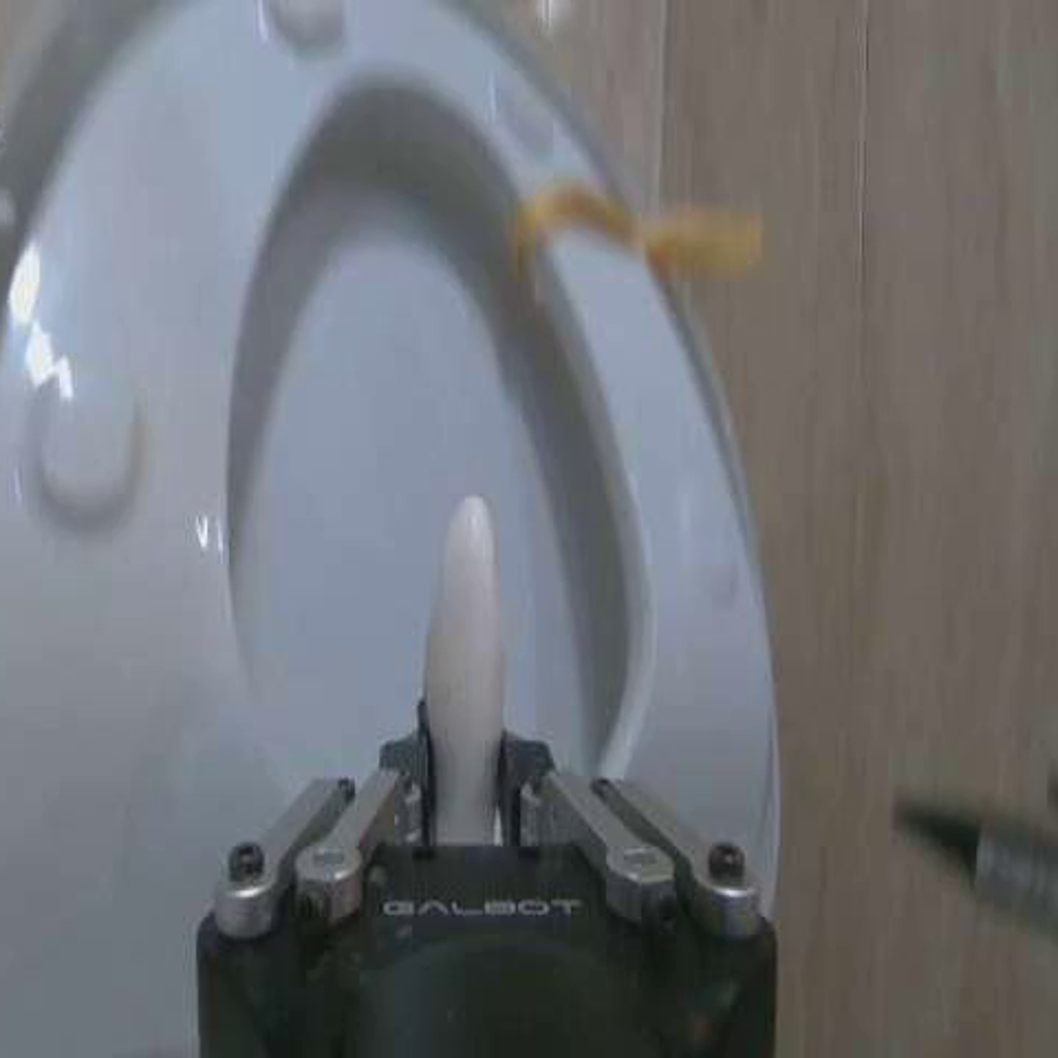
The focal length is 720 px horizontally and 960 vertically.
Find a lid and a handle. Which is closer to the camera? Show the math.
Lid: pixel (100, 662), depth ≈ 21.8 cm
Handle: pixel (463, 640), depth ≈ 18.8 cm
Comparison: 18.8 < 21.8
Closer: handle
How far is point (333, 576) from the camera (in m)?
0.33
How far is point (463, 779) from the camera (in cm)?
18.5
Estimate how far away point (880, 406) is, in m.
0.66
